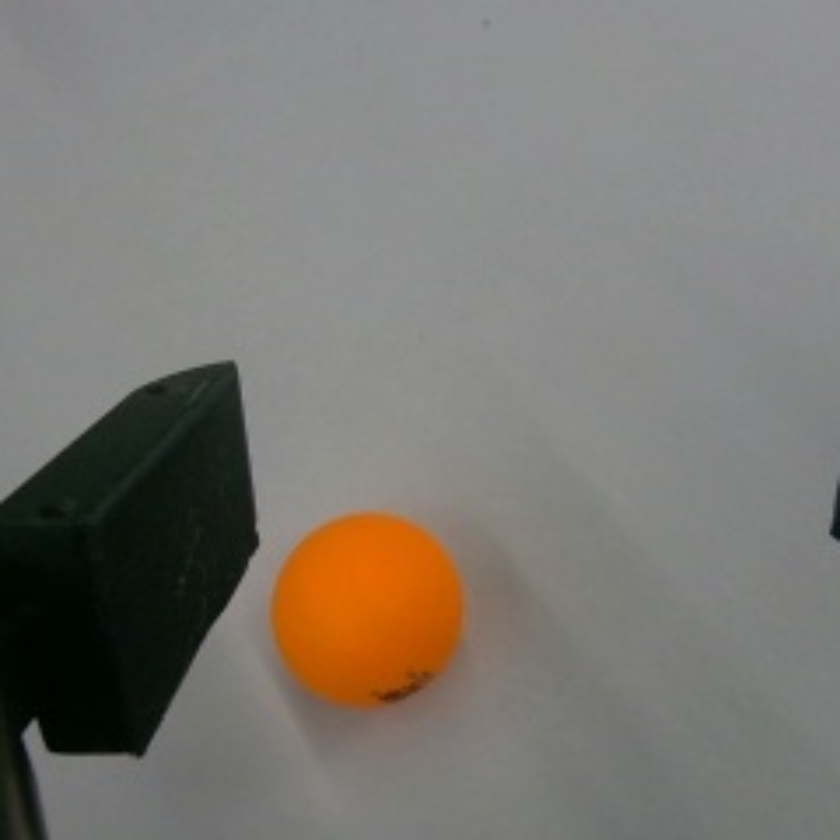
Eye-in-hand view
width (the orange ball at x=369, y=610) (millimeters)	39
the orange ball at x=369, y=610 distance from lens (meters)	0.15
